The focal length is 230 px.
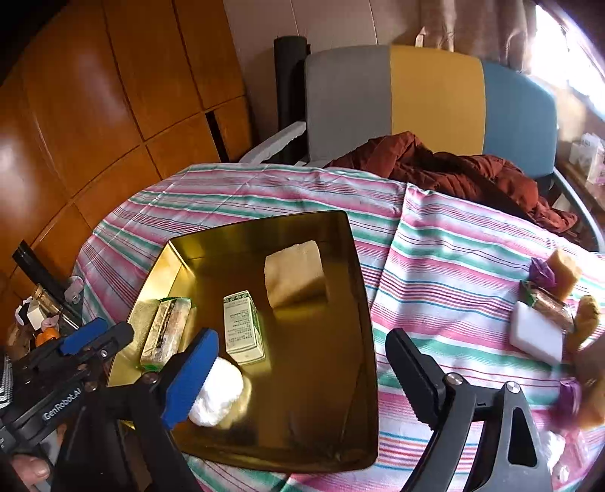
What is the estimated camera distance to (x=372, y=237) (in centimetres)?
31.9

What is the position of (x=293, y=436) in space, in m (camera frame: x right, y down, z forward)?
(-0.007, 0.157, 0.172)

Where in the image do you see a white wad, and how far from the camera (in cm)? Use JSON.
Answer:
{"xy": [217, 394], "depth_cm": 17.4}

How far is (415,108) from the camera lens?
2.151 feet

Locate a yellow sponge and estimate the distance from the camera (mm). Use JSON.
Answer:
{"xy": [295, 273], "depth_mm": 255}

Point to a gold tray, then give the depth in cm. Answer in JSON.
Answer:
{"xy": [340, 340], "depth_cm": 23.0}

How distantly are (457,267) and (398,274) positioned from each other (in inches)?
3.40

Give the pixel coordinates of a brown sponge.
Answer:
(565,269)

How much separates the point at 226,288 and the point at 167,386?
0.247 meters

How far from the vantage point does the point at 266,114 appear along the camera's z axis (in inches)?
47.46

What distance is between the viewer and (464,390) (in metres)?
0.059

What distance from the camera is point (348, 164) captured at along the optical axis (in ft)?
1.783

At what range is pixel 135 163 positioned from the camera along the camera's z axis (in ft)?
2.324

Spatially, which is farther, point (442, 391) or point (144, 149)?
point (144, 149)

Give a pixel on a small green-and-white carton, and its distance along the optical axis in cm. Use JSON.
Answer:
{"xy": [242, 326], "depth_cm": 22.2}

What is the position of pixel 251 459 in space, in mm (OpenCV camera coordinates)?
(-46, 177, 154)

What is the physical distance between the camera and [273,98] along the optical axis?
1.115 meters

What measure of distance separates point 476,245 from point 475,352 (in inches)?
6.81

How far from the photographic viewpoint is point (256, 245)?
0.338 meters

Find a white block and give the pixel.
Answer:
(537, 337)

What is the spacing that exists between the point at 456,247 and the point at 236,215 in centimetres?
38.2

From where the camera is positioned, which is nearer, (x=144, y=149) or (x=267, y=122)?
(x=144, y=149)

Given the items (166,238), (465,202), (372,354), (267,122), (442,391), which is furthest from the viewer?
(267,122)
